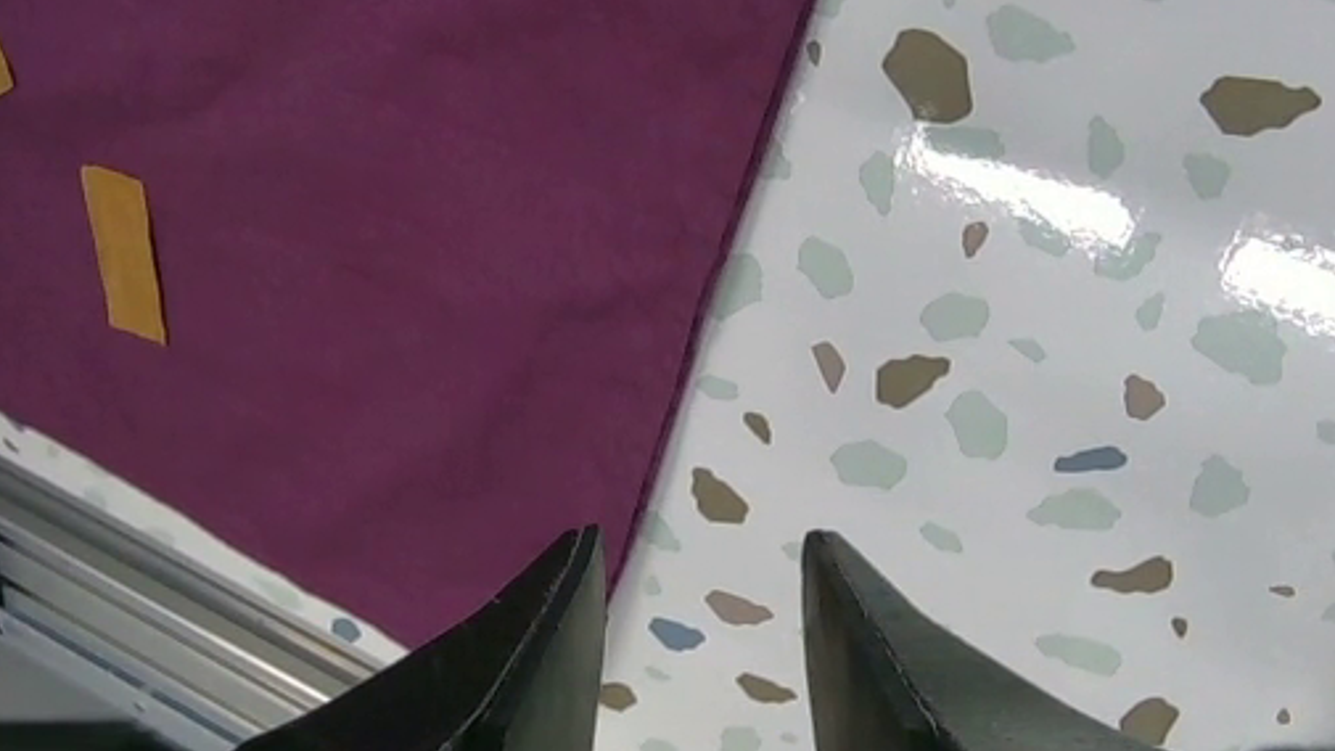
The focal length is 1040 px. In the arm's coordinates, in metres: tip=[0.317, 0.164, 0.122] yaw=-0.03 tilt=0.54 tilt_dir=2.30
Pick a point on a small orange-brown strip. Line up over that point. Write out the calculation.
Small orange-brown strip: pixel (117, 202)
Going straight down, the gripper lands at: (891, 293)
Error right in the image ≈ -0.245 m
Error up in the image ≈ -0.002 m
Image right, in the arm's axes = (cos(yaw), sin(yaw)) = (cos(-0.03), sin(-0.03)) = (1.000, -0.030)
Image up, in the arm's axes = (-sin(yaw), cos(yaw)) = (0.030, 1.000)
Move = error right × image right + error up × image up = -0.245 × (1.000, -0.030) + (-0.002) × (0.030, 1.000) = (-0.245, 0.005) m
New position = tip + move = (0.317, 0.164) + (-0.245, 0.005) = (0.072, 0.169) m
Length of the move = √((-0.245)² + 0.005²) = 0.245 m
Lined up before the move (within 0.02 m)? 0.245 ≥ 0.02, so no
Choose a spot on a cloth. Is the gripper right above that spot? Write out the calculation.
Cloth: pixel (429, 48)
Going straight down, the gripper lands at: (891, 293)
Error right in the image ≈ -0.117 m
Error up in the image ≈ 0.050 m
Image right, in the arm's axes = (cos(yaw), sin(yaw)) = (cos(-0.03), sin(-0.03)) = (1.000, -0.030)
Image up, in the arm's axes = (-sin(yaw), cos(yaw)) = (0.030, 1.000)
Move = error right × image right + error up × image up = -0.117 × (1.000, -0.030) + 0.050 × (0.030, 1.000) = (-0.116, 0.054) m
New position = tip + move = (0.317, 0.164) + (-0.116, 0.054) = (0.201, 0.218) m
Length of the move = √((-0.116)² + 0.054²) = 0.128 m
Lined up (within 0.02 m)? 0.128 ≥ 0.02, so no
